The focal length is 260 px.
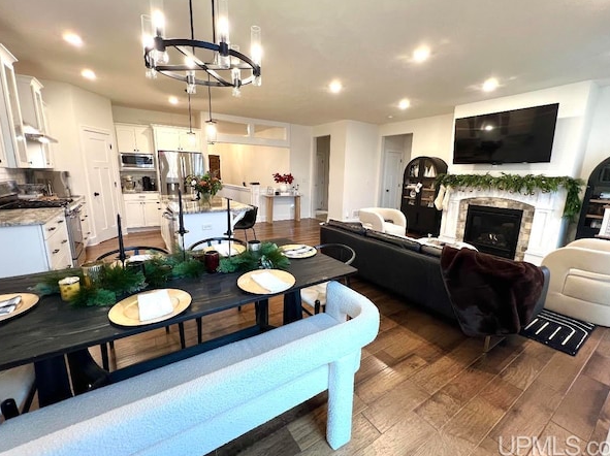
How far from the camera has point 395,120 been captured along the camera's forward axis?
6552 mm

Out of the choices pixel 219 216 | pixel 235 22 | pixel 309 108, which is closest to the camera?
pixel 235 22

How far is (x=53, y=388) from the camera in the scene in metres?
1.24

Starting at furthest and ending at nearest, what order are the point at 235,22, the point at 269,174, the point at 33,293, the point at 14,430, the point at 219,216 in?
the point at 269,174 > the point at 219,216 > the point at 235,22 > the point at 33,293 > the point at 14,430

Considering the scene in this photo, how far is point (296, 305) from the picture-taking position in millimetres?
1944

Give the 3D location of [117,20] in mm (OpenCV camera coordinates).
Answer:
(-1726, -1918, 2417)

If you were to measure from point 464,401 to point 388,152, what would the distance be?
22.3 ft

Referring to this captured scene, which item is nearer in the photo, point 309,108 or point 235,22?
point 235,22

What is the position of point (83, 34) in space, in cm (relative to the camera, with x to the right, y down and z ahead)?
(-226, -198, 269)

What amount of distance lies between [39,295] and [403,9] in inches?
124

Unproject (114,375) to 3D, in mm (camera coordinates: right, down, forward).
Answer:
(-982, 757, 1380)

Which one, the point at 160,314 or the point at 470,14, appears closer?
the point at 160,314

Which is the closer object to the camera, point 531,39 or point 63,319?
point 63,319

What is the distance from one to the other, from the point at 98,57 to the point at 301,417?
14.5 ft

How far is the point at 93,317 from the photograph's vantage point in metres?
1.18

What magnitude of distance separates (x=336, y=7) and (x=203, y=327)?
3047 millimetres

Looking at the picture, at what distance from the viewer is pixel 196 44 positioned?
140 centimetres

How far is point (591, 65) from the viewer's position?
3065mm

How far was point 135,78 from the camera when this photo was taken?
3986mm

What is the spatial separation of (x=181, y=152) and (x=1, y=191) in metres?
3.29

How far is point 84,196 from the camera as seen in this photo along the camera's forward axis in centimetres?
464

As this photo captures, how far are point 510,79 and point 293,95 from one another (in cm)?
331

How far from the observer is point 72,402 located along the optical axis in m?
1.08
